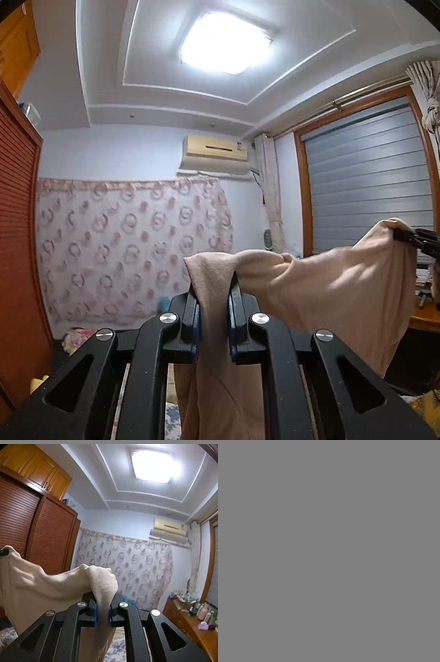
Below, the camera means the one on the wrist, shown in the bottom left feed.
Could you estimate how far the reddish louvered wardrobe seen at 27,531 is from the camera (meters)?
Roughly 0.887m.
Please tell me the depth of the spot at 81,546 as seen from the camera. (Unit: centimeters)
Roughly 251.7cm.
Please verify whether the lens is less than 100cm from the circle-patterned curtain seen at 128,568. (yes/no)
No.
